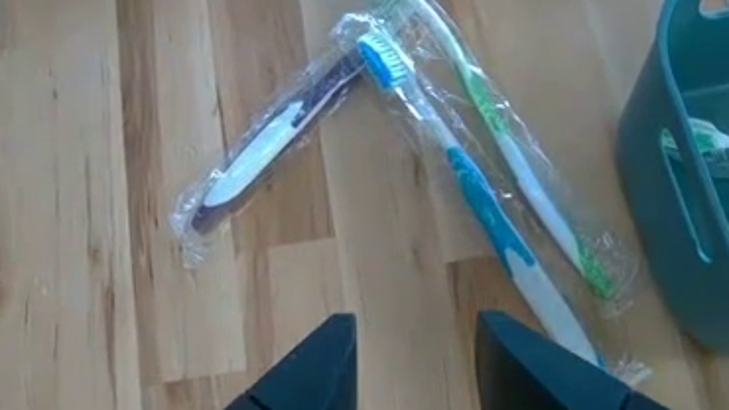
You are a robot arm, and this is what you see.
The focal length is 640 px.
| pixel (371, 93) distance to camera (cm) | 29.3 |
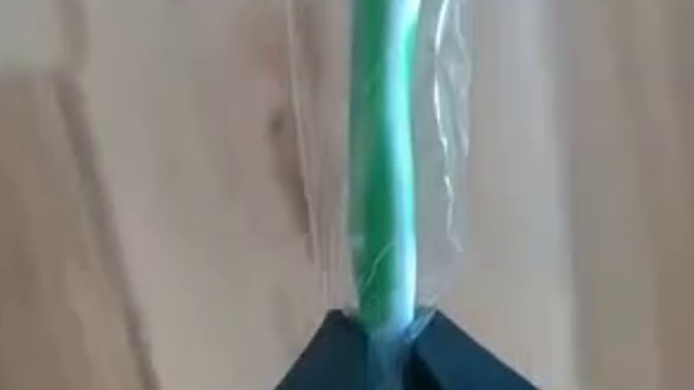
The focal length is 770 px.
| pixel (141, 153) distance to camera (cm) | 15.3 |
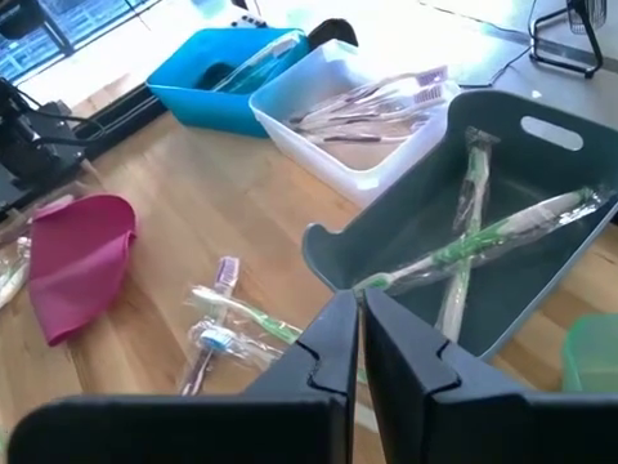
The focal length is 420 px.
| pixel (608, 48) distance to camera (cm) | 163.3 |
